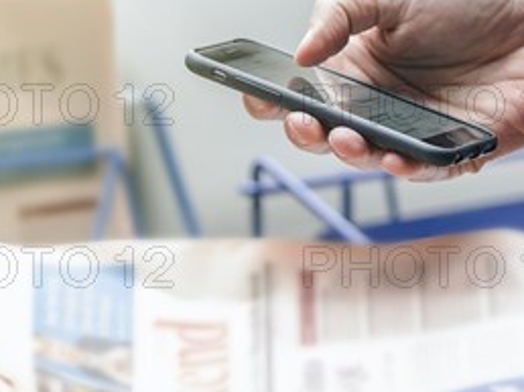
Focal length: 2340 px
Q: Looking at this picture, how long is the smartphone near x=344, y=104? Answer in cm.
A: 14.3
Q: Where along the depth axis is the smartphone near x=344, y=104, counting from the camera? Answer in cm.
A: 107.1
